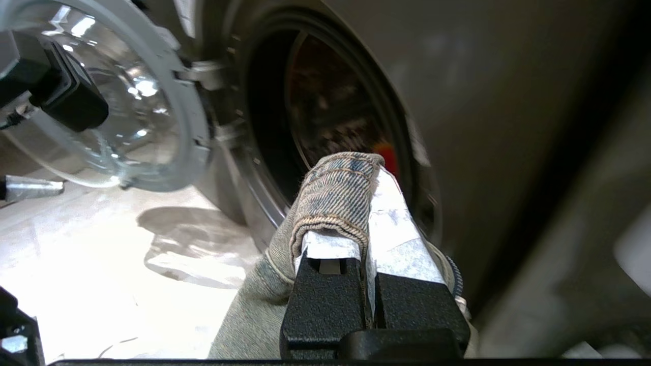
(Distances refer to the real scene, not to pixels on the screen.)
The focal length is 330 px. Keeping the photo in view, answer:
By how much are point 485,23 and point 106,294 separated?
121.6 cm

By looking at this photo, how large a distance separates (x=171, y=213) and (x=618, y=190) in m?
1.332

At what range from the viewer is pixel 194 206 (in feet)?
4.265

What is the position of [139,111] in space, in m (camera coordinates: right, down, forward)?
(-0.411, -0.159, 0.714)

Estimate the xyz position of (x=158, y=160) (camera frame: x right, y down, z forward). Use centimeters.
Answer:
(-41.4, -5.8, 80.2)

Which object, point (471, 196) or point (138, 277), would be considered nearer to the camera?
point (471, 196)

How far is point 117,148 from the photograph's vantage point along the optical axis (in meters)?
0.794

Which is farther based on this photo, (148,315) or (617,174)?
(148,315)

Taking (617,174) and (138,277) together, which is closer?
(617,174)

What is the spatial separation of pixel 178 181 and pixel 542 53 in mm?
810

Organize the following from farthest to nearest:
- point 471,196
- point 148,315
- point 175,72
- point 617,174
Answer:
1. point 148,315
2. point 175,72
3. point 471,196
4. point 617,174

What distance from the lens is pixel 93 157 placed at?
81.2 centimetres

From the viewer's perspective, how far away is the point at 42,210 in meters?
1.320

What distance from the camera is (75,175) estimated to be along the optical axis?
2.510 feet

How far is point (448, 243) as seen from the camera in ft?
1.276

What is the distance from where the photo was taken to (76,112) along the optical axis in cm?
20.9

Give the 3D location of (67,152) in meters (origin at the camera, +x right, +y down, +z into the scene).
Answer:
(-0.623, -0.076, 0.778)

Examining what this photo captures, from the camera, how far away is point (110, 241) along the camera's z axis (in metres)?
1.177

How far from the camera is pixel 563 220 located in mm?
267

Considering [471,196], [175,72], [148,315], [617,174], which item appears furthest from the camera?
[148,315]

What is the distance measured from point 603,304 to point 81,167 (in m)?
0.985

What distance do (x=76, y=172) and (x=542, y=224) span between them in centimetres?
93.0

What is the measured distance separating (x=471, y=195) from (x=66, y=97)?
33.9 cm
